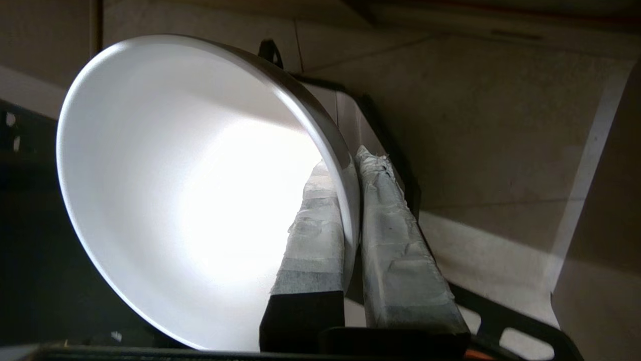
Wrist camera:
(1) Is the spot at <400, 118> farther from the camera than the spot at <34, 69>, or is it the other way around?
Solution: spot at <34, 69>
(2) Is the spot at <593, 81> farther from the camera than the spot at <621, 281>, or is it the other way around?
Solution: spot at <593, 81>
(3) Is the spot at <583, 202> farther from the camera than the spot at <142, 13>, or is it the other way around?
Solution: spot at <142, 13>
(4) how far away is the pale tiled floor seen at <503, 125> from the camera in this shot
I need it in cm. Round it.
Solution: 60
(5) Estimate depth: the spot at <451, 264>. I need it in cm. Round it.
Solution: 68
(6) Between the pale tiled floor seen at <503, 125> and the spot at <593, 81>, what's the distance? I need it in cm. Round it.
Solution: 15
